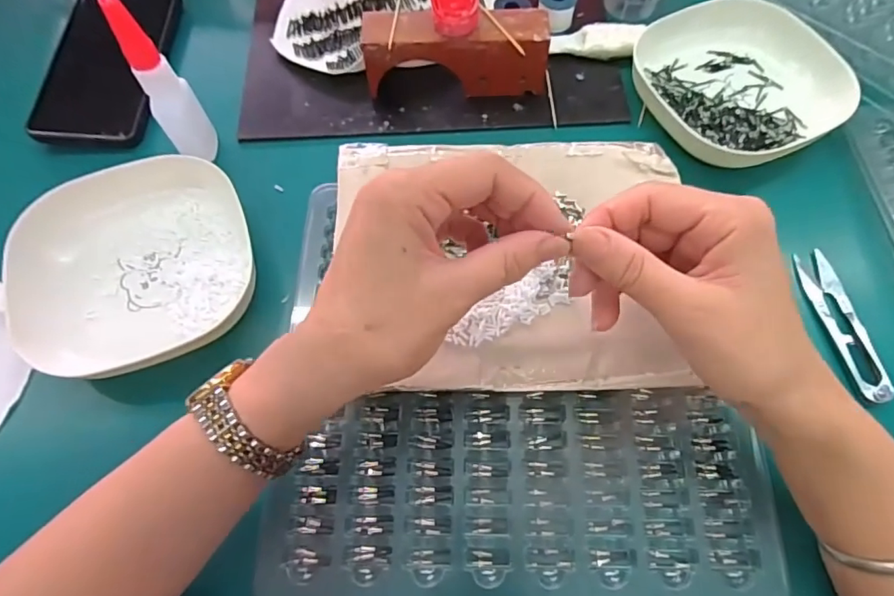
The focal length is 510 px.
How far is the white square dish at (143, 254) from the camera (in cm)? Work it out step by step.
Opposite edges: (2, 266), (254, 266)
Real size ≈ 16.0 cm
Apparent size = 254 - 2 = 252 px
Depth = focal length * real size / apparent size = 510 * 16.0 / 252 = 32.4 cm
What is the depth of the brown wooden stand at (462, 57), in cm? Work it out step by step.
Opposite edges: (362, 56), (549, 51)
Real size ≈ 13.9 cm
Apparent size = sqrt((549 - 362)^2 + (56 - 51)^2) = 187 px
Depth = focal length * real size / apparent size = 510 * 13.9 / 187 = 37.9 cm
